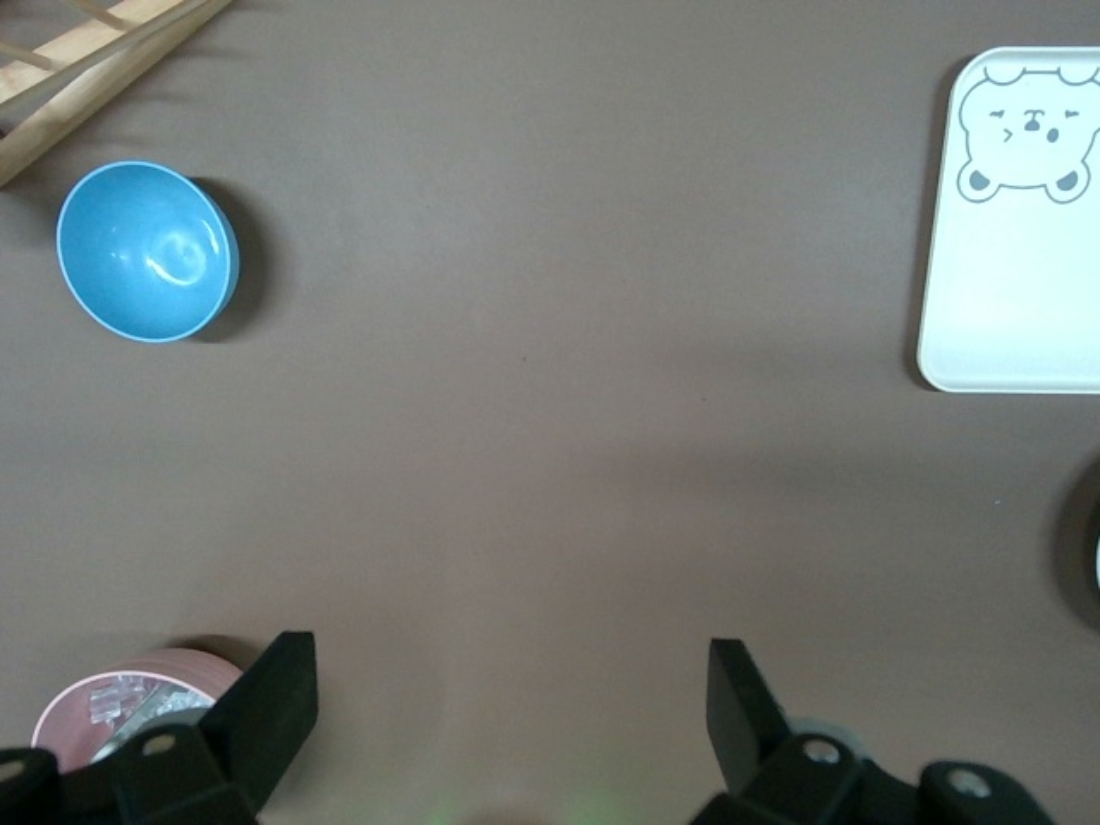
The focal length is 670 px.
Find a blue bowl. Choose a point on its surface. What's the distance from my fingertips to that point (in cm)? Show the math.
Where the fingertips would meet: pixel (513, 672), depth ≈ 16.4 cm
Blue bowl: pixel (146, 253), depth ≈ 53.8 cm
Ahead = object depth − fingertip depth = 53.8 − 16.4 = 37.4 cm
Right of the fingertips ≈ -32.2 cm
Down from the fingertips ≈ -19.8 cm
Distance = √(ahead² + right² + down²) = √(37.4² + (-32.2)² + (-19.8)²) = 53.2 cm
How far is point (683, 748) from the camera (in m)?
0.645
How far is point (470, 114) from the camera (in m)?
0.529
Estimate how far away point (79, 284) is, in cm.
51.2
